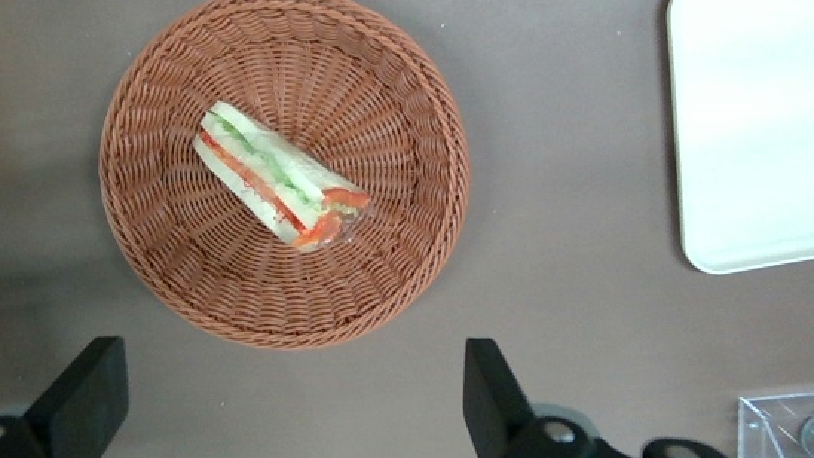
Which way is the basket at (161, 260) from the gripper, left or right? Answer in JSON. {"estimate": "left"}
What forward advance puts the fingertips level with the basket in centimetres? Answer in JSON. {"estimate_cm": 31.8}
